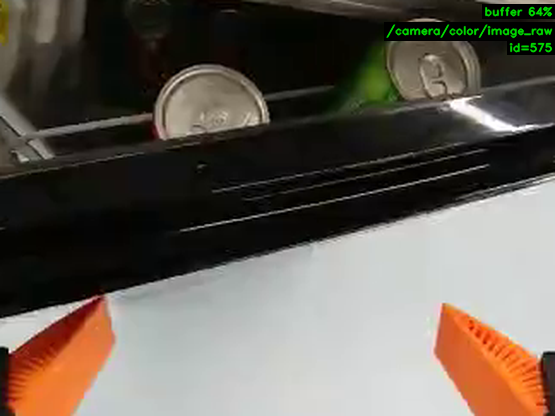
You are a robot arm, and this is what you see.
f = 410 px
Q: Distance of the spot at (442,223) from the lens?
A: 106.4 cm
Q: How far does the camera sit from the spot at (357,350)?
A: 93.1 cm
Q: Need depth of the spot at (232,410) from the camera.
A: 83.2 cm
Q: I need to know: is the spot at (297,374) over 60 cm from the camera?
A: yes
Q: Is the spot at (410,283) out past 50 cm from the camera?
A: yes
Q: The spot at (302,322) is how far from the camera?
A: 91.1 cm
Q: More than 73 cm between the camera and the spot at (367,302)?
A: yes
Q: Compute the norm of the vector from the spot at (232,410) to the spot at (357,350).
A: 30.8 cm
